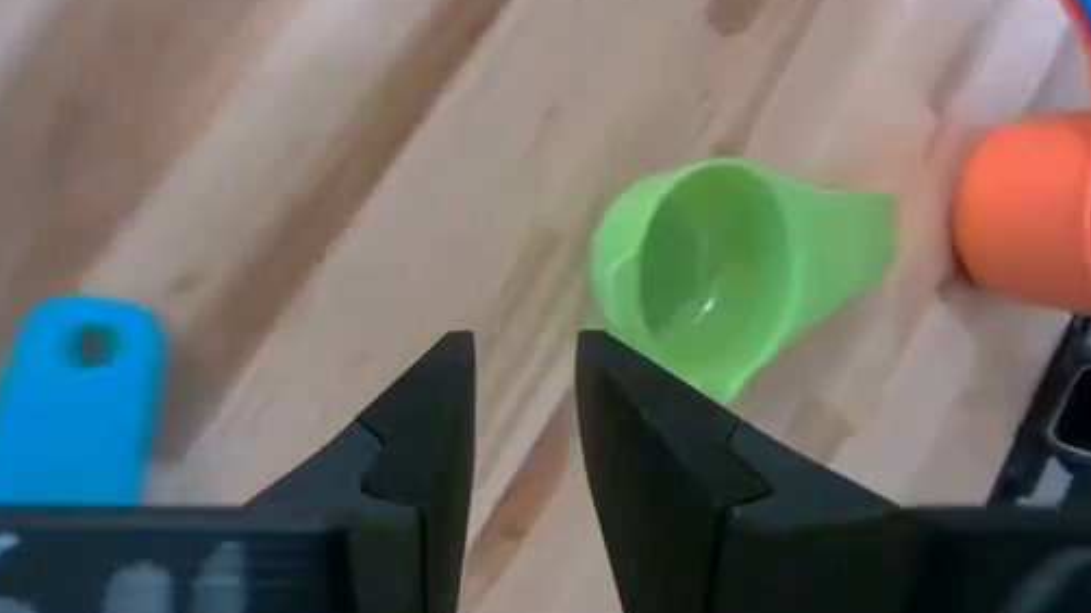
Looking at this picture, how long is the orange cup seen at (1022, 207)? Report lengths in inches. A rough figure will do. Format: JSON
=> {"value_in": 3}
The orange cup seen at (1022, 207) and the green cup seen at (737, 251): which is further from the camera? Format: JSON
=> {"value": "orange cup"}
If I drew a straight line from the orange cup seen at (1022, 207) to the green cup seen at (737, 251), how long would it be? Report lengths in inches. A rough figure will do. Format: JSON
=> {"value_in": 5}
